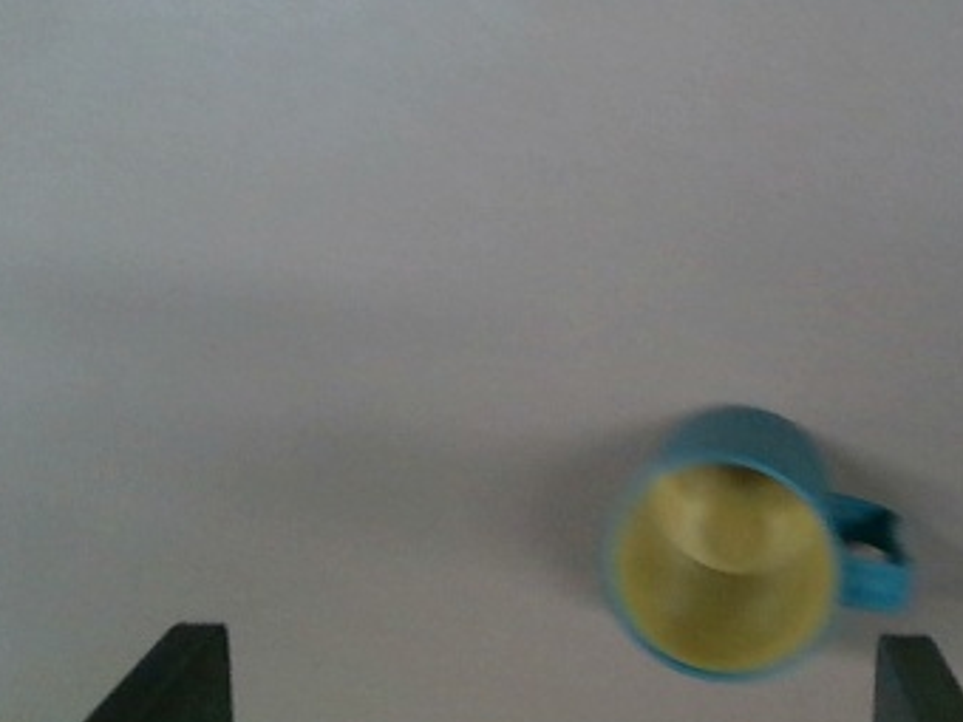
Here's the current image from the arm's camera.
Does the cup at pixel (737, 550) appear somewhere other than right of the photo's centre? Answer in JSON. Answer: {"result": "no"}
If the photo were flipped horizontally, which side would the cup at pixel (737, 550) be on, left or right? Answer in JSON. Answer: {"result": "left"}
